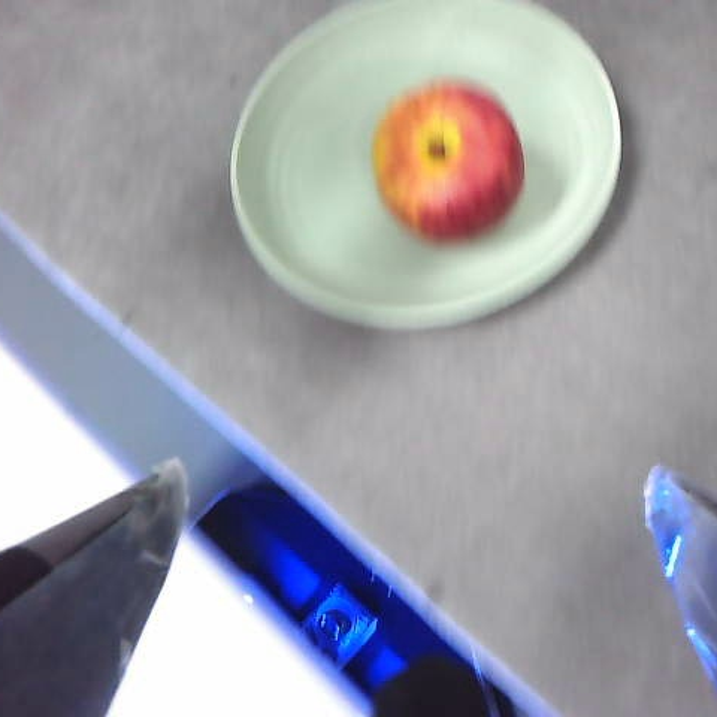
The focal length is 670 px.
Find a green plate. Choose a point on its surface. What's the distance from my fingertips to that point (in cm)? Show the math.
Where the fingertips would meet: at (420, 486), depth ≈ 13.4 cm
Green plate: at (321, 232), depth ≈ 36.3 cm
Ahead = object depth − fingertip depth = 36.3 − 13.4 = 22.9 cm
Right of the fingertips ≈ -5.4 cm
Down from the fingertips ≈ -9.3 cm
Distance = √(ahead² + right² + down²) = √(22.9² + (-5.4)² + (-9.3)²) = 25.3 cm
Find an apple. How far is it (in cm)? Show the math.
Location: (447, 148)
Edge pixels: (412, 91), (482, 230)
Apparent size = √((482 − 412)² + (230 − 91)²) = 156 px
Actual size ≈ 6.8 cm
Distance from the camera = focal length × actual size ÷ apparent size = 670 × 6.8 ÷ 156 = 29.2 cm
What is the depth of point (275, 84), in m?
0.367
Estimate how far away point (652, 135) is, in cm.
35.3
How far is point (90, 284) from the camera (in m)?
0.373
